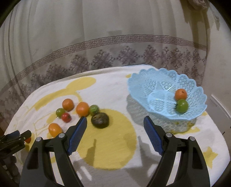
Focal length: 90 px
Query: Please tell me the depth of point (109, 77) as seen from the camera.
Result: 382 millimeters.
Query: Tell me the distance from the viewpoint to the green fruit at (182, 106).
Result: 157 millimeters.
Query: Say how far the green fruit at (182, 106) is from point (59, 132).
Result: 288 millimeters.
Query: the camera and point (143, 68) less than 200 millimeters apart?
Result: No.
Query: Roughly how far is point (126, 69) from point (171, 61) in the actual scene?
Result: 346 millimeters.
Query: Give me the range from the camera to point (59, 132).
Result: 164 millimeters.
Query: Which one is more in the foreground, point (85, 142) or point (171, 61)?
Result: Point (85, 142).
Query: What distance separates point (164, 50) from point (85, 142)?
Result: 545 millimeters.
